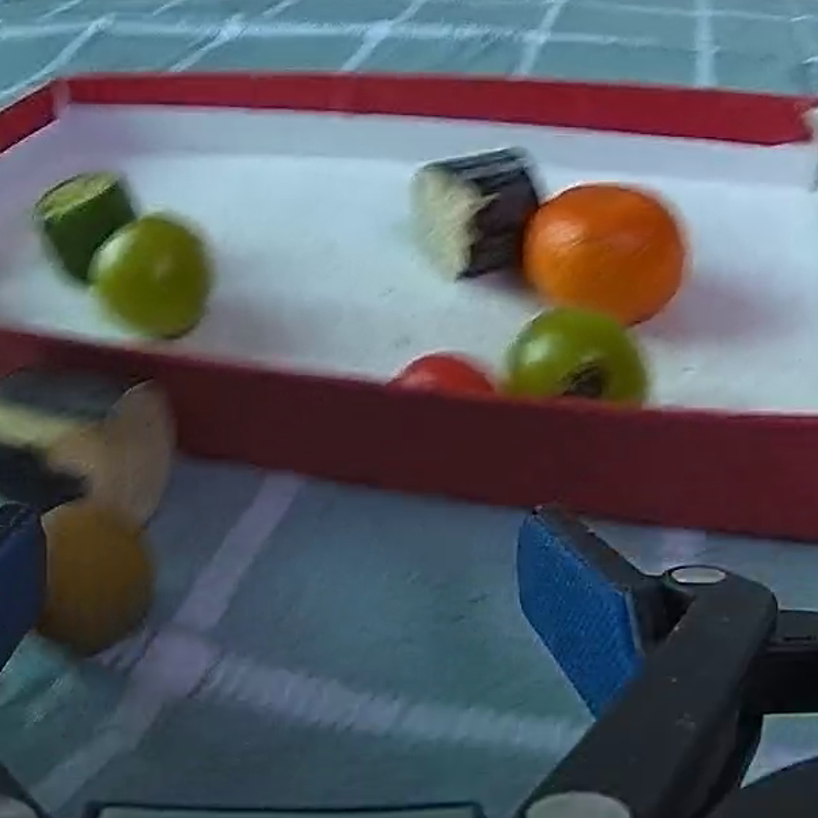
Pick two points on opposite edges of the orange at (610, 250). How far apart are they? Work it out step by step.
Real size ≈ 4.6 cm
Edge pixels: (526, 227), (684, 271)
Size in the image = √((684 − 526)² + (271 − 227)²) = 164 px
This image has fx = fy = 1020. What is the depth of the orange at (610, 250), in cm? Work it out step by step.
Distance from the camera = focal length × real size / size in the image = 1020 × 4.6 / 164 = 28.6 cm
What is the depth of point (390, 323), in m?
0.289
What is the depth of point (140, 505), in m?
0.217
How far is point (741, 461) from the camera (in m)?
0.187
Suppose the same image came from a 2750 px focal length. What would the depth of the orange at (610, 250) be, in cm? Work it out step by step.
Distance from the camera = focal length × real size / size in the image = 2750 × 4.6 / 164 = 77.1 cm
